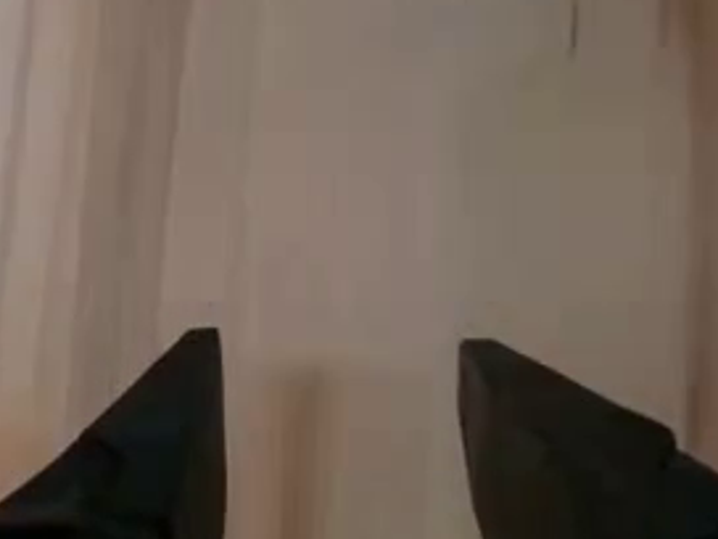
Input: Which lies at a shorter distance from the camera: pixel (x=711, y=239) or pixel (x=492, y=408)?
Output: pixel (x=492, y=408)
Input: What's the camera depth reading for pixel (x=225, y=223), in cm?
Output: 19.4
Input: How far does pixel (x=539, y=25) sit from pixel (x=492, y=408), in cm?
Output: 10.3
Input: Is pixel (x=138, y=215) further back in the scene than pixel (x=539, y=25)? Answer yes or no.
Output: Yes
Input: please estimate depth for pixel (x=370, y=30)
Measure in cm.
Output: 18.6
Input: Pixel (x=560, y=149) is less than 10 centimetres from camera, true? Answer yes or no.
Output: No
